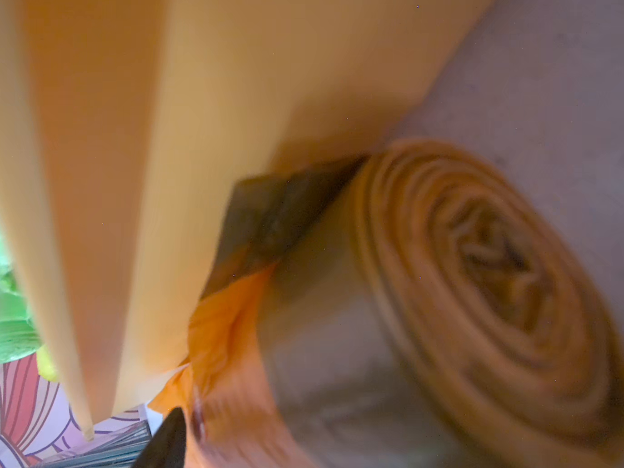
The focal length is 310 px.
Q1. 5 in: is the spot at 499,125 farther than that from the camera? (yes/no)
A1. No

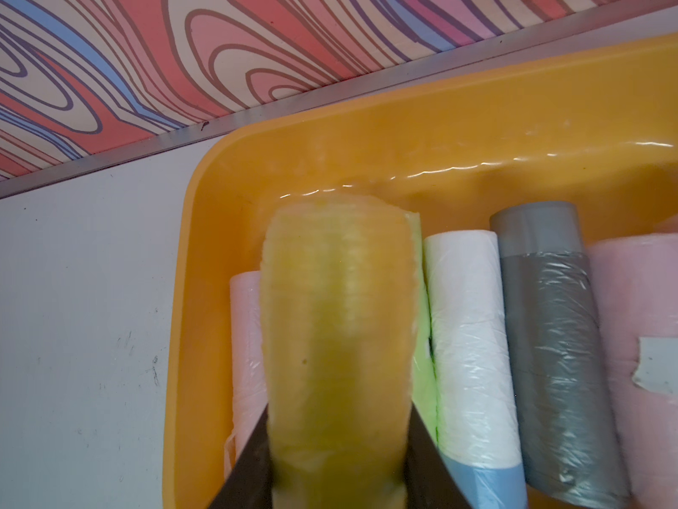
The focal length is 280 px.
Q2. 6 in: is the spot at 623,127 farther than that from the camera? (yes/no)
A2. Yes

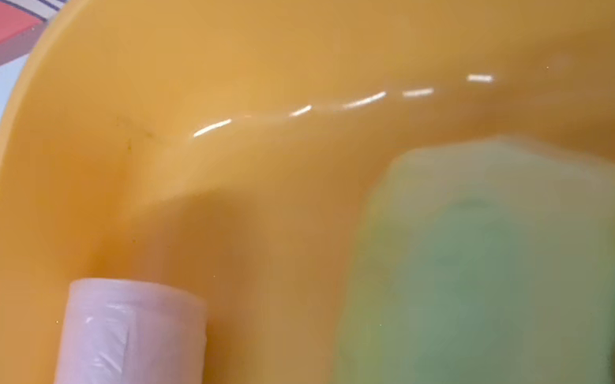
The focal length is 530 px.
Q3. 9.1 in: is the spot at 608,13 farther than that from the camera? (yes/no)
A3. No

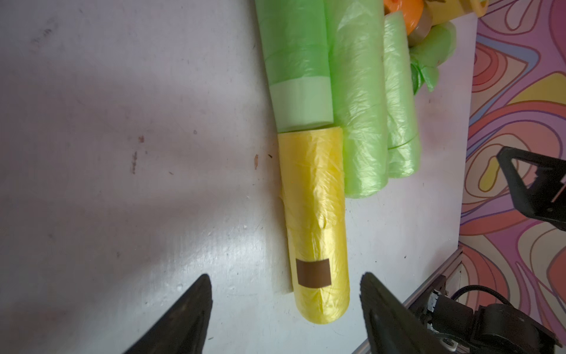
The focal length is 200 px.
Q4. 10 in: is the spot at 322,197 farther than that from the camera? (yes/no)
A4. No

